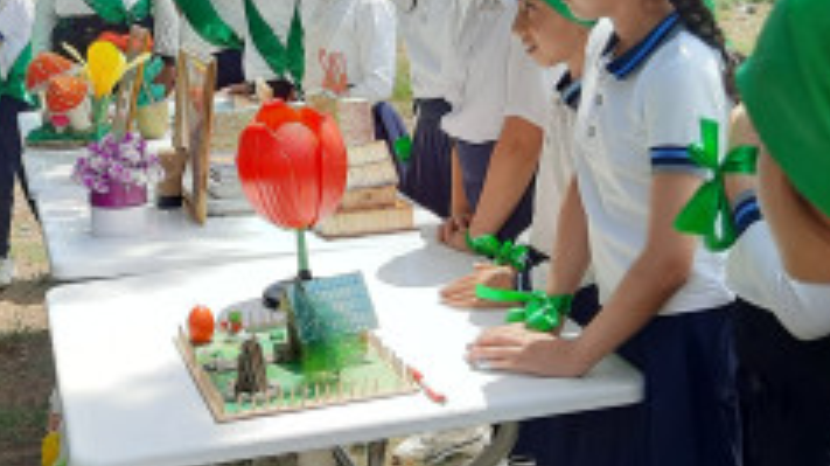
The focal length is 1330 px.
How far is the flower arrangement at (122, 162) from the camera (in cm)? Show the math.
Edges: (74, 164), (160, 163)
Physical span ~ 18.0 cm
Apparent span = sqrt((160 - 74)**2 + (164 - 163)**2) = 86 px
Distance from the camera = focal length * physical span / apparent span = 1330 * 18.0 / 86 = 278.4 cm
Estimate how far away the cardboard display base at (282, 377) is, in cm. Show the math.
Edges: (193, 380), (409, 366)
Physical span ~ 30.1 cm
Apparent span = sqrt((409 - 193)**2 + (380 - 366)**2) = 216 px
Distance from the camera = focal length * physical span / apparent span = 1330 * 30.1 / 216 = 185.3 cm
